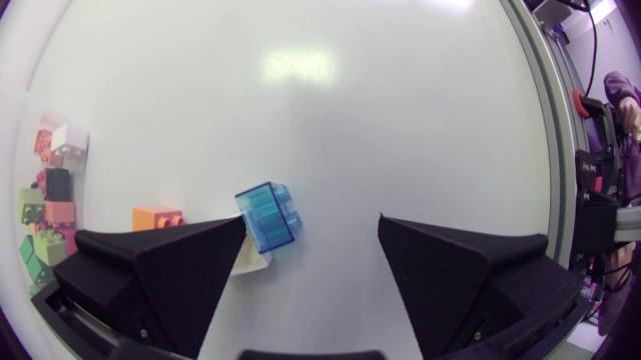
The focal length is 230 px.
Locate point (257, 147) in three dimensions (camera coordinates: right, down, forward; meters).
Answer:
(-0.033, -0.010, 0.139)

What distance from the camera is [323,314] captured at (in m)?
0.125

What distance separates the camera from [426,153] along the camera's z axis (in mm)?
140

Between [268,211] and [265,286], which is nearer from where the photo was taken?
[268,211]

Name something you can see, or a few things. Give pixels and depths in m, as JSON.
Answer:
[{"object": "orange brick", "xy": [156, 217], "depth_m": 0.104}, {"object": "translucent blue duplo brick", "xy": [268, 217], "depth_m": 0.105}]

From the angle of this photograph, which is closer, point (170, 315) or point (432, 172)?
point (170, 315)

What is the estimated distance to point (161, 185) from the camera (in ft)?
0.442

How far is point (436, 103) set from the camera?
0.476 feet

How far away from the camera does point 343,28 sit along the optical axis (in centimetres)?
15.2

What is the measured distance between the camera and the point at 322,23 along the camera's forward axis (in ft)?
0.502

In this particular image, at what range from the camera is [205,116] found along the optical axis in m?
0.142

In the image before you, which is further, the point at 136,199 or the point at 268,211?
the point at 136,199

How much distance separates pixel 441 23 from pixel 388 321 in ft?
0.832

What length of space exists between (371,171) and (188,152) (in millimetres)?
121

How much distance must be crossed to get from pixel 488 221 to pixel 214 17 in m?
0.281

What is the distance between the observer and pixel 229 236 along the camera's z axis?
90 mm

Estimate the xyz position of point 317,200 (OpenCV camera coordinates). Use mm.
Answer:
(4, 22, 135)

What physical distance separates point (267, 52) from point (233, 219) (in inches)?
4.61
